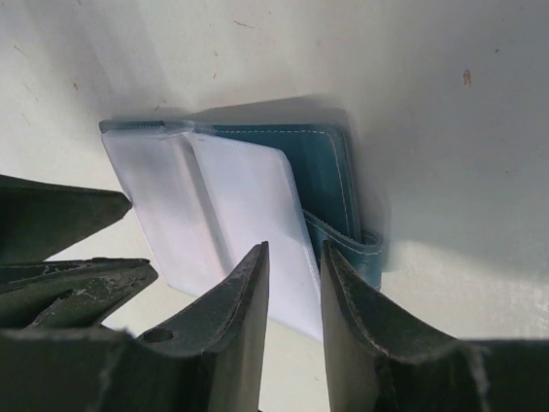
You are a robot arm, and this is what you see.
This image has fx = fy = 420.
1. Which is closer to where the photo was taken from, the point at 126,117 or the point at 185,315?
the point at 185,315
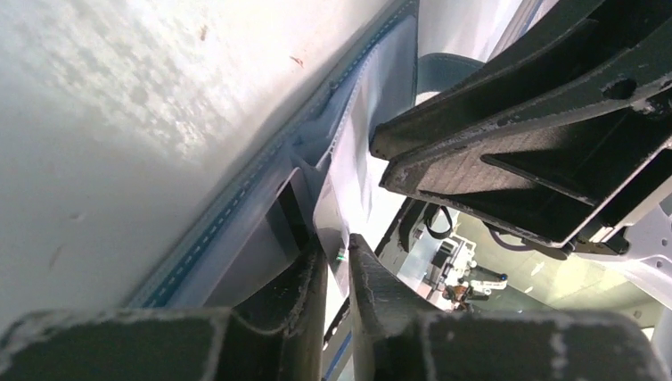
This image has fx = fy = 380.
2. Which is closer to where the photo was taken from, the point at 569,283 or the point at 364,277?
the point at 364,277
